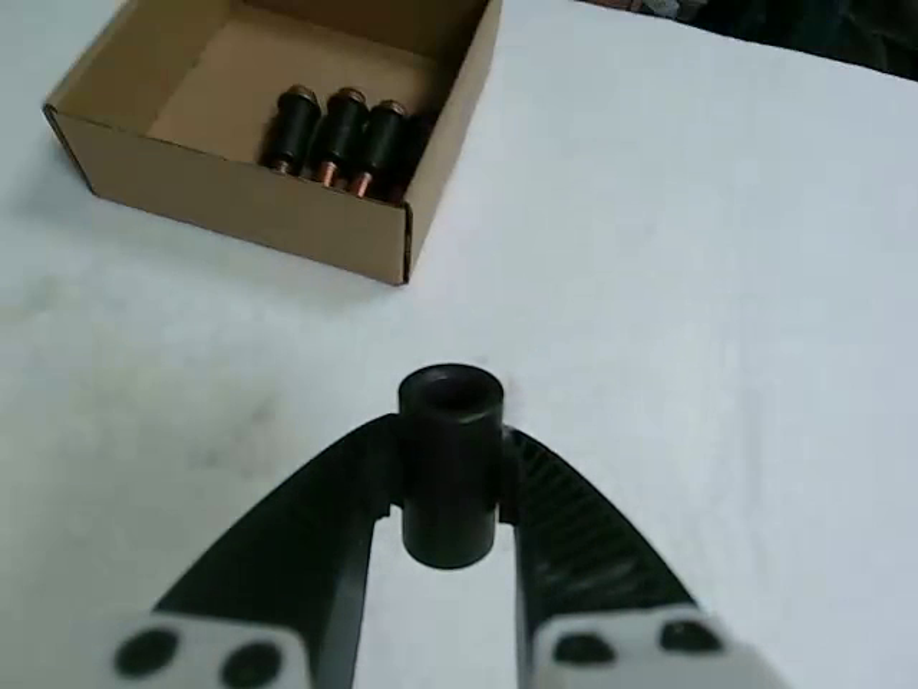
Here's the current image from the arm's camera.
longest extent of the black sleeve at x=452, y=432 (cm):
4
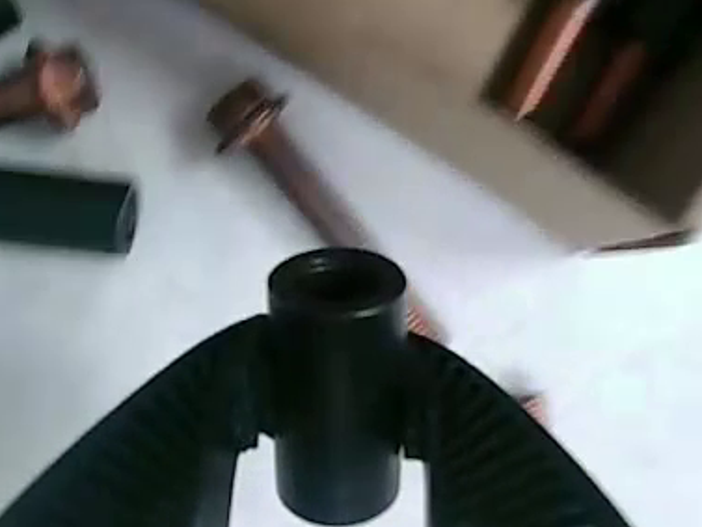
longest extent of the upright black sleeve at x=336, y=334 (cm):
4
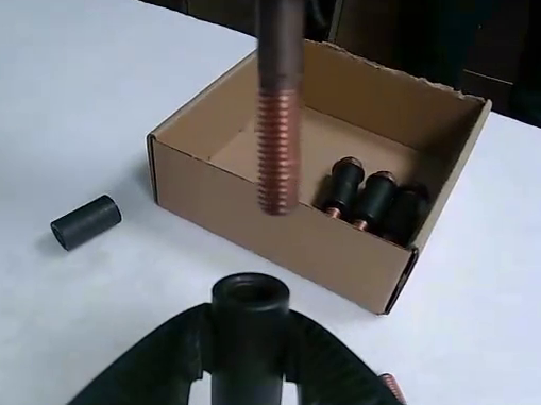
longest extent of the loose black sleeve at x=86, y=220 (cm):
4
